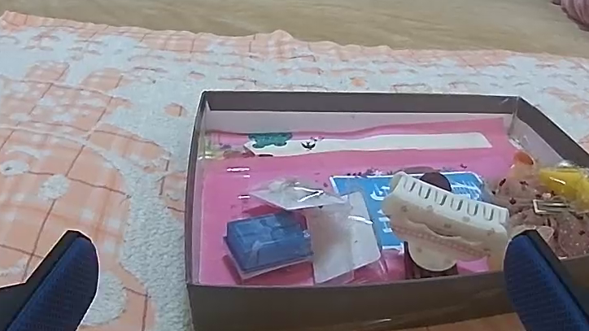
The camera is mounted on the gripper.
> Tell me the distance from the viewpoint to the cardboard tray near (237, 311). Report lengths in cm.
Roughly 21.9 centimetres.
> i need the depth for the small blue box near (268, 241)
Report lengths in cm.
Estimated at 26.5 centimetres.
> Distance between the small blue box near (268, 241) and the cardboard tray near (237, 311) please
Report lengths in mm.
Estimated: 53 millimetres.
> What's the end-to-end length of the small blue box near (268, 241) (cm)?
It comes to about 4.5 centimetres.
